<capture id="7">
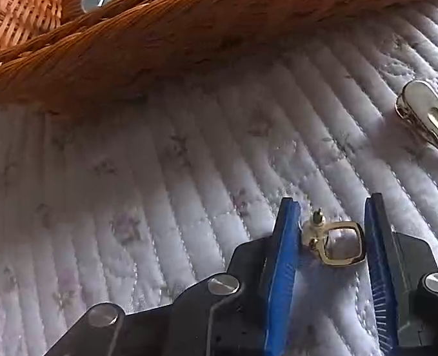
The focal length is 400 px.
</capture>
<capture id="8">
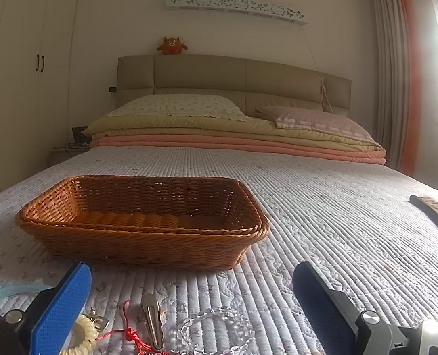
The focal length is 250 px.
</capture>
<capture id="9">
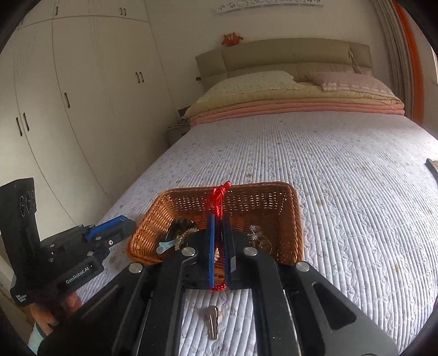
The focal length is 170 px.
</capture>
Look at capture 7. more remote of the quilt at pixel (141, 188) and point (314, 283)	the quilt at pixel (141, 188)
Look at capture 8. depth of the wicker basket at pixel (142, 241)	212 millimetres
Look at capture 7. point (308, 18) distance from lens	158 millimetres
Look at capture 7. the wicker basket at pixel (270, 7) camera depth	139 millimetres
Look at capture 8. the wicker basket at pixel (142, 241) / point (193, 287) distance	73 millimetres
